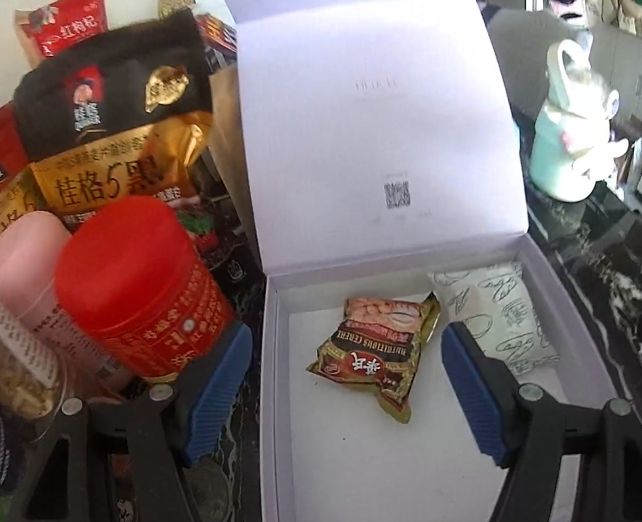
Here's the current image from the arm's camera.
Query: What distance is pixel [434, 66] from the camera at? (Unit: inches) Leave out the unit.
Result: 8.9
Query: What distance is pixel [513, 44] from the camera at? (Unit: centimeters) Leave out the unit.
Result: 53.7
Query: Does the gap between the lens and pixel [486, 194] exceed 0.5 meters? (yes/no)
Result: No
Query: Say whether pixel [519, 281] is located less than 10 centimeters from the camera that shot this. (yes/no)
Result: No
